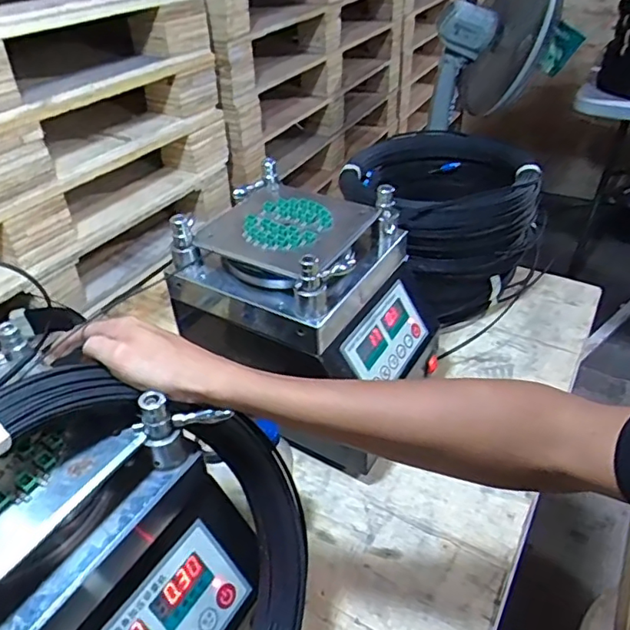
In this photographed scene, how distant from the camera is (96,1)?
0.942 meters

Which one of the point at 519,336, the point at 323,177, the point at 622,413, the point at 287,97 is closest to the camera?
the point at 622,413

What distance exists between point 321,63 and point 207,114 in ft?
1.744

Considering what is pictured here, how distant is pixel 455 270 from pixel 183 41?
70.8 centimetres

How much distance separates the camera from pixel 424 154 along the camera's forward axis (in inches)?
42.11

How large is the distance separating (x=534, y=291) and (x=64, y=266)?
0.860 metres

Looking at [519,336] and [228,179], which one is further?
[228,179]

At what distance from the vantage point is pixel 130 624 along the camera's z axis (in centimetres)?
41.3

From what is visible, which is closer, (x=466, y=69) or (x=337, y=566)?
(x=337, y=566)

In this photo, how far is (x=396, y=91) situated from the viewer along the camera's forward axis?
2152mm

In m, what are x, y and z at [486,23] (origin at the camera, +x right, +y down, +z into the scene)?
(0.510, -0.866, 1.645)

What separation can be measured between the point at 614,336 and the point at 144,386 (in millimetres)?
2061

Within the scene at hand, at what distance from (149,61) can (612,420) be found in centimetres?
103.6

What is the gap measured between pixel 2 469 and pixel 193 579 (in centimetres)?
17.3

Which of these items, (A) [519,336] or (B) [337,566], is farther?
(A) [519,336]

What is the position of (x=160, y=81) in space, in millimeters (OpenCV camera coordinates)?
(-316, -476, 1132)

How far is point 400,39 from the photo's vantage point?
198.7 centimetres

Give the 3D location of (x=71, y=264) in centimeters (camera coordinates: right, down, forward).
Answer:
(-45.0, -9.3, 102.5)

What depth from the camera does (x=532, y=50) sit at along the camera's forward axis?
1.691m

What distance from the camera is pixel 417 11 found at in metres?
2.191

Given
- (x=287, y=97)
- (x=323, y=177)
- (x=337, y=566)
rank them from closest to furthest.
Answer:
(x=337, y=566) → (x=287, y=97) → (x=323, y=177)

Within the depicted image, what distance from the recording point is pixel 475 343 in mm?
888

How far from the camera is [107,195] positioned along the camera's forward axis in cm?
124.8
